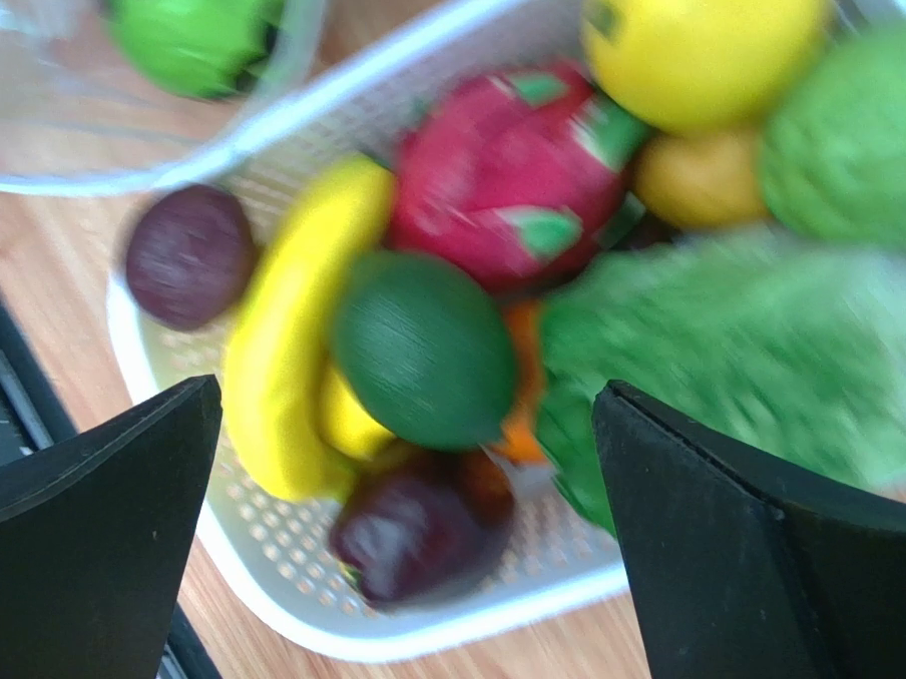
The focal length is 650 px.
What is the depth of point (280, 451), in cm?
27.5
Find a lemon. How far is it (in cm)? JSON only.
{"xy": [705, 26], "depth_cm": 21.1}
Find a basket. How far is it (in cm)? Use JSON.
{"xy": [508, 24], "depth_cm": 26.4}
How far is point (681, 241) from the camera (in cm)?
27.7
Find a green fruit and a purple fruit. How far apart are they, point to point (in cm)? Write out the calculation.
Green fruit: at (424, 355), depth ≈ 23.5 cm
Purple fruit: at (192, 249), depth ≈ 25.9 cm
Gap across the image ≈ 10.1 cm
Depth gap = 25.9 − 23.5 = 2.4 cm
Distance = √(gap across the image² + depth gap²) = √(10.1² + 2.4²) = 10.4 cm
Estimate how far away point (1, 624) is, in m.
0.07
